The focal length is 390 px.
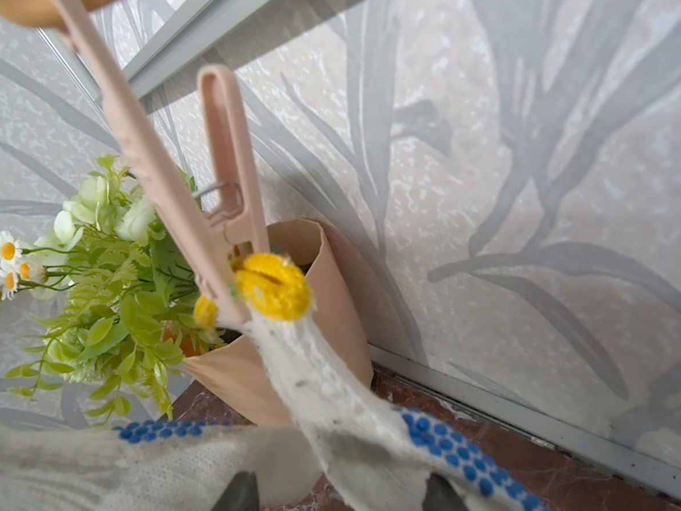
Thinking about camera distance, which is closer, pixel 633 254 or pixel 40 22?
pixel 40 22

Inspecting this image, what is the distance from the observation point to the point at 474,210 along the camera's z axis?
0.283m

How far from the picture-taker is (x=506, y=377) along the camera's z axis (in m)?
0.382

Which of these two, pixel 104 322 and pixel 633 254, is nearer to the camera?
pixel 633 254

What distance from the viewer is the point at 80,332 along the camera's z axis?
0.978 ft

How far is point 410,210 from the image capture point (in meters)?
0.328

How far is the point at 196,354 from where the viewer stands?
0.340 metres

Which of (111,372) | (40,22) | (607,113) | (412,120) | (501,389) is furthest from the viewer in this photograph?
(501,389)

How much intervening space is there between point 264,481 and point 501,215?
8.80 inches

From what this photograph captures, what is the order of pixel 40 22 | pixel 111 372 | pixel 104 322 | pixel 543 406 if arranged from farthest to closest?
pixel 543 406, pixel 111 372, pixel 104 322, pixel 40 22

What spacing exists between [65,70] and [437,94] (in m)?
0.558

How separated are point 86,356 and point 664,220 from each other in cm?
38.7

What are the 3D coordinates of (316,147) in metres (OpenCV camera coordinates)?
(-0.023, -0.091, 0.358)

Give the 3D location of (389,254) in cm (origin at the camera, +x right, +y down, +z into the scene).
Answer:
(4.9, -0.1, 38.9)

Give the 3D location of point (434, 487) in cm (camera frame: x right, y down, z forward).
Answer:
(2.1, 4.8, 8.5)

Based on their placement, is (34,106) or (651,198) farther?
(34,106)

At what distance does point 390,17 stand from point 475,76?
0.197 ft

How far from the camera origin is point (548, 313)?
0.974ft

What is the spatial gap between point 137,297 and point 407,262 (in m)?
0.235

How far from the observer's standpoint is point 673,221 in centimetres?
20.3

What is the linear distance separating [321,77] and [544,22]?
0.160 m

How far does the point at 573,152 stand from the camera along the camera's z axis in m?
0.213

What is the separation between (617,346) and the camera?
10.76 inches
